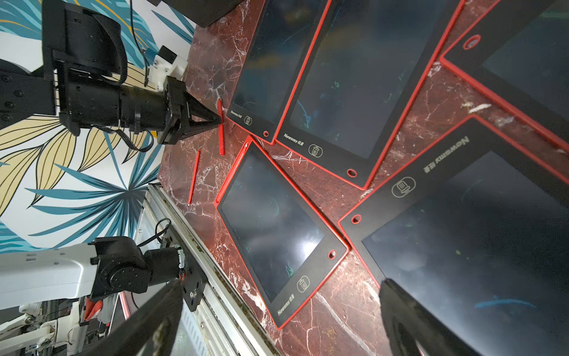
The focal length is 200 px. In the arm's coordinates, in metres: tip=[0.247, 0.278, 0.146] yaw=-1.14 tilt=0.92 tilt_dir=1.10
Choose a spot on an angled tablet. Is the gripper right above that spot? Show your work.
Angled tablet: pixel (291, 247)
Spot straight below the gripper: (366, 254)
Gap right in the picture ≈ -0.092 m
Gap up in the picture ≈ -0.002 m
Picture right, in the arm's axes = (cos(yaw), sin(yaw)) = (cos(-1.14), sin(-1.14)) = (0.418, -0.909)
Picture up, in the arm's axes = (-sin(yaw), cos(yaw)) = (0.909, 0.418)
Move = gap right × picture right + gap up × picture up = -0.092 × (0.418, -0.909) + (-0.002) × (0.909, 0.418) = (-0.040, 0.083) m
New position = tip + move = (0.247, 0.278) + (-0.040, 0.083) = (0.207, 0.361) m
Distance to move = √((-0.040)² + 0.083²) = 0.092 m
Lined up (within 0.02 m)? 0.092 ≥ 0.02, so no
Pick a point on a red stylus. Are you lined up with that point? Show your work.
Red stylus: pixel (220, 106)
Spot straight below the gripper: (366, 254)
Gap right in the picture ≈ -0.262 m
Gap up in the picture ≈ 0.238 m
Picture right, in the arm's axes = (cos(yaw), sin(yaw)) = (cos(-1.14), sin(-1.14)) = (0.418, -0.909)
Picture up, in the arm's axes = (-sin(yaw), cos(yaw)) = (0.909, 0.418)
Move = gap right × picture right + gap up × picture up = -0.262 × (0.418, -0.909) + 0.238 × (0.909, 0.418) = (0.107, 0.338) m
New position = tip + move = (0.247, 0.278) + (0.107, 0.338) = (0.354, 0.616) m
Distance to move = √(0.107² + 0.338²) = 0.355 m
Lined up (within 0.02 m)? 0.355 ≥ 0.02, so no
